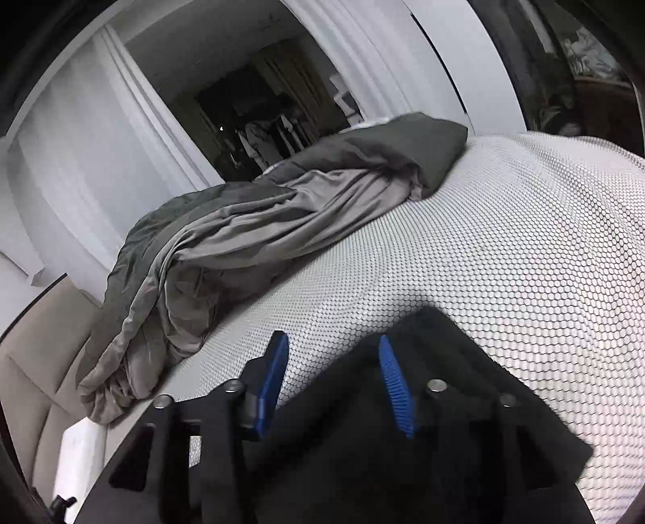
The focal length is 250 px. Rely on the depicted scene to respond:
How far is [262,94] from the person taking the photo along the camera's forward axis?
3.076 metres

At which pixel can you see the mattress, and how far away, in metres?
(504, 250), 0.290 metres

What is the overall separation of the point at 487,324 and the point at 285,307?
1.285ft

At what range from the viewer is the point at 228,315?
0.632m

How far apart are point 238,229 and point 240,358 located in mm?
269

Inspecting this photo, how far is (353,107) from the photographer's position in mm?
1856

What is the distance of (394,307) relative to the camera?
0.349 metres

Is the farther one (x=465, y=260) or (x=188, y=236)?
(x=188, y=236)

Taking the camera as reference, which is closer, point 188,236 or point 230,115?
point 188,236

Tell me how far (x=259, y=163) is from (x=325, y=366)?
12.193 ft

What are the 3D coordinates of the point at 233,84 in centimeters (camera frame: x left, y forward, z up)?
(152.6, 280.8, 295.7)

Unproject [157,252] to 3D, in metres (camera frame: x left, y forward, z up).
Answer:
(0.390, 0.452, 0.044)

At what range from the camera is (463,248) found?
348mm

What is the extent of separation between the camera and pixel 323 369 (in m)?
0.329

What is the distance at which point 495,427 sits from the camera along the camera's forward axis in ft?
0.173

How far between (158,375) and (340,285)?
0.582 m

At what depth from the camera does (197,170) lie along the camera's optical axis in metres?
1.375

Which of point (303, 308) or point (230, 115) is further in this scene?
point (230, 115)
